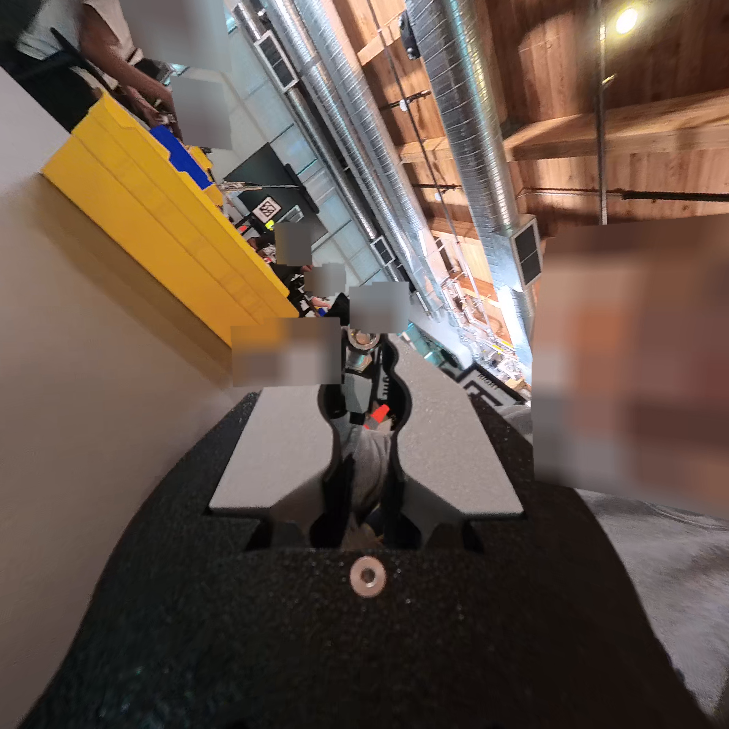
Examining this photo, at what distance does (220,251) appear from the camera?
36.5 cm

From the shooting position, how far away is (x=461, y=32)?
2040 mm

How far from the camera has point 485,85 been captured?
225.5cm

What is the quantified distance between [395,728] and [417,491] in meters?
0.04

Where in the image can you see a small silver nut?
[365, 338]

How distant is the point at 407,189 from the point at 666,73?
3.14 metres

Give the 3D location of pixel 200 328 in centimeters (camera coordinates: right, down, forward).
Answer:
(-20.2, -4.5, 37.7)

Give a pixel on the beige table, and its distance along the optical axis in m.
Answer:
(59, 355), 0.171 m

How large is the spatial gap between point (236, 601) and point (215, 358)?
344 millimetres

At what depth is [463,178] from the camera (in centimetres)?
289.2

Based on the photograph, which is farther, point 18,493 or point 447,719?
point 18,493

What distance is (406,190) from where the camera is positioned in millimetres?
4704

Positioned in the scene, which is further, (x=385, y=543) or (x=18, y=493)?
(x=385, y=543)

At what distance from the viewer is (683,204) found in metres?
2.40

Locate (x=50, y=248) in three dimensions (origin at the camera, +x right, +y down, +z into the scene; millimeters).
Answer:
(-240, -89, 234)

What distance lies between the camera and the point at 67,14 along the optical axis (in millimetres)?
1253

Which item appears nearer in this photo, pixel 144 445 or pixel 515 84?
pixel 144 445

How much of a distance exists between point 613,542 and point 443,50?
302.3 centimetres

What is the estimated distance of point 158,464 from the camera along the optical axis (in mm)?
175
